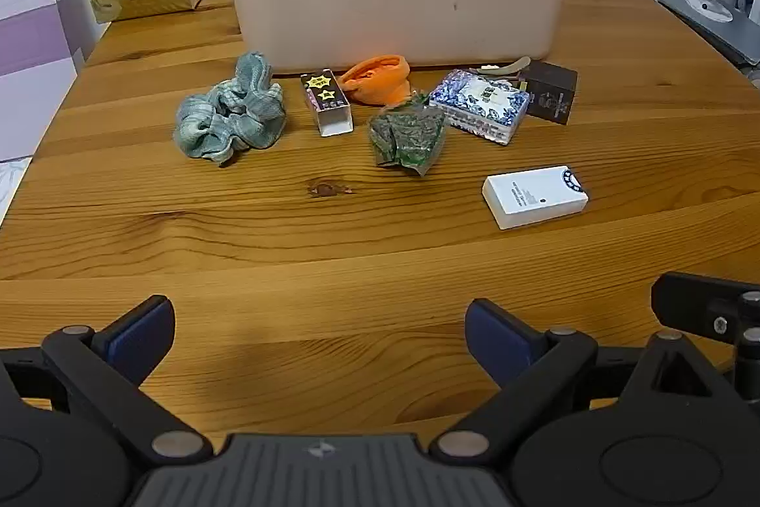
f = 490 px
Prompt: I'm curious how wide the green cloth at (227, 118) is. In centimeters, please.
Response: Roughly 8.1 centimeters.

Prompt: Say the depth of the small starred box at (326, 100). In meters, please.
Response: Roughly 0.332 meters.

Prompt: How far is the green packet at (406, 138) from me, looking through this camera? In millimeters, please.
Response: Roughly 292 millimeters.

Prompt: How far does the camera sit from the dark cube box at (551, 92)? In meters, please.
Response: Roughly 0.323 meters.

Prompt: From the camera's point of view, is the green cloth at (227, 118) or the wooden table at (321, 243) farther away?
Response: The green cloth.

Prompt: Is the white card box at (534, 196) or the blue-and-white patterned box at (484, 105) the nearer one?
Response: The white card box.

